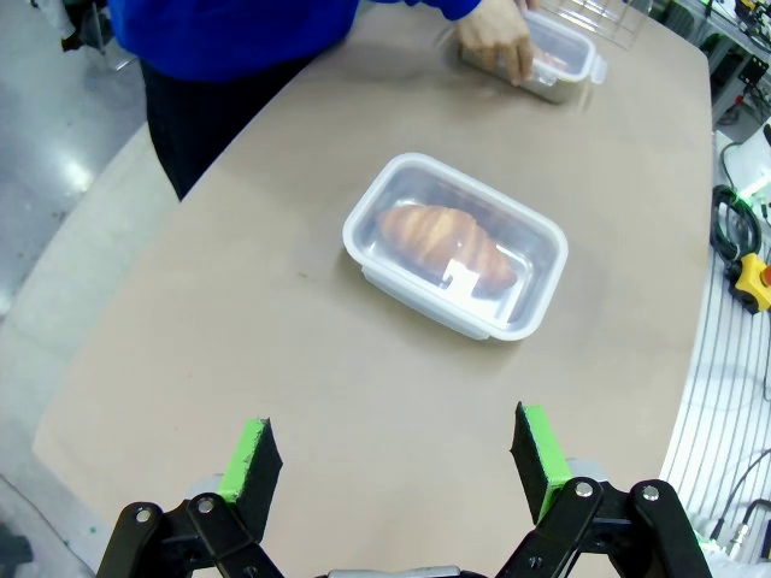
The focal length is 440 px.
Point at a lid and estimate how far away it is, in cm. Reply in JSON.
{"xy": [453, 247], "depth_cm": 40.3}
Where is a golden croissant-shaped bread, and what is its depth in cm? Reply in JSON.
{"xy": [431, 235], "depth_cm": 40.6}
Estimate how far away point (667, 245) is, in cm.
47.4
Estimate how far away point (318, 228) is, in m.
0.44
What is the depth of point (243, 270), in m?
0.42
